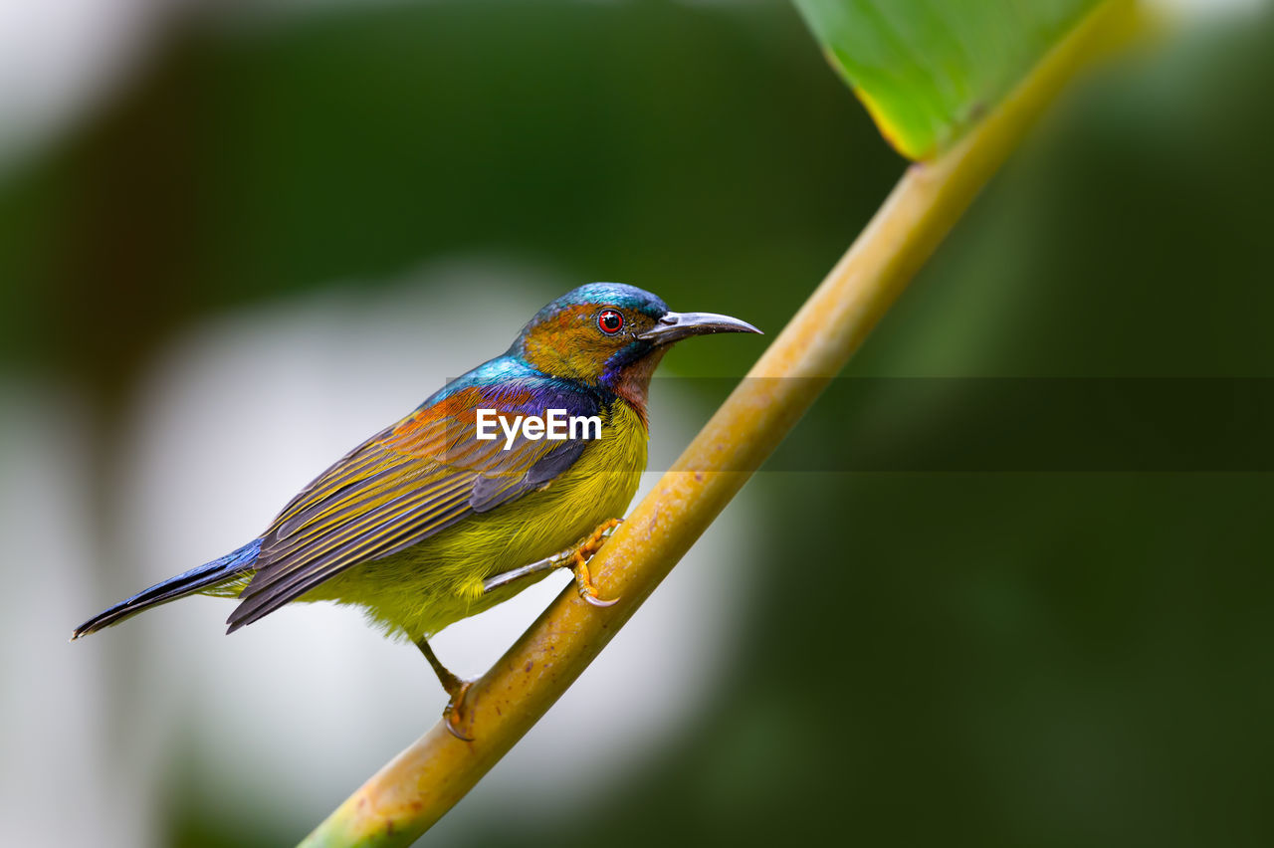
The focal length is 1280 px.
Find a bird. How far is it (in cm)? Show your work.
Location: (469, 487)
Edges: (72, 639), (734, 318)
Size in the image = √((734 − 72)² + (639 − 318)²) = 736 px
Physical size ≈ 12.3 cm
Depth = focal length × physical size / size in the image = 1280 × 12.3 / 736 = 21.4 cm
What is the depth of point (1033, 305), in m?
0.284
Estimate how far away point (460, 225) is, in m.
0.285
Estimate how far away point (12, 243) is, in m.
0.299
